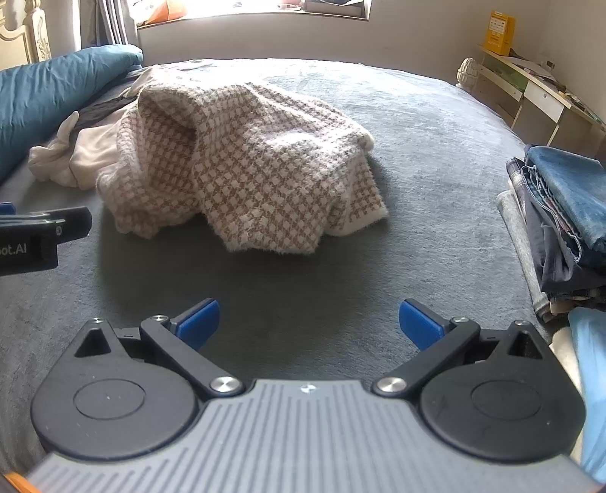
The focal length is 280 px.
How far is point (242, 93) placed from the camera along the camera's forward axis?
0.333 m

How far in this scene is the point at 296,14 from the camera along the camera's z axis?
4.149 ft

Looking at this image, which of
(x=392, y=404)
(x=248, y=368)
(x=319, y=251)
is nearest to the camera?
(x=392, y=404)

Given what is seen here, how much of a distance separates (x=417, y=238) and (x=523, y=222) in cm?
20.4

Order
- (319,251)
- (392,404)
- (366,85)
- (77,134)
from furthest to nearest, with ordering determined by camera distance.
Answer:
1. (366,85)
2. (77,134)
3. (319,251)
4. (392,404)

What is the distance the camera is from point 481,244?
38.6 centimetres

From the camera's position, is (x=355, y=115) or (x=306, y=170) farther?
(x=355, y=115)

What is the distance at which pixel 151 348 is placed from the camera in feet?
0.276

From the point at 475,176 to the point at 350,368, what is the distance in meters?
0.486

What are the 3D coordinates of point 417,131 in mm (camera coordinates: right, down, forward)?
(266, -277, 624)

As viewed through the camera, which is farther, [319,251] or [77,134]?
[77,134]

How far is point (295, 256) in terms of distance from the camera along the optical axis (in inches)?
13.68

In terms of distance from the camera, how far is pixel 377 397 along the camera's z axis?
6.3 cm

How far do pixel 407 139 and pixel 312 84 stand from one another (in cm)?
40.2

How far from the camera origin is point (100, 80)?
2.240 feet

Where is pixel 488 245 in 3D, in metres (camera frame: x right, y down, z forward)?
(0.284, 0.003, 0.386)

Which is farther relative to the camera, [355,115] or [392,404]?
[355,115]

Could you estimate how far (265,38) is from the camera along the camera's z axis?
1358 millimetres

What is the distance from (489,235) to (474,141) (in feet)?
1.266

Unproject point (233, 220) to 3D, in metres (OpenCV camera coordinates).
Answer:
(-0.081, -0.025, 0.297)

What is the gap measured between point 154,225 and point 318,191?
0.710 ft

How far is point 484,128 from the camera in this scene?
2.381ft

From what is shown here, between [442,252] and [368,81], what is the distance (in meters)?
0.770
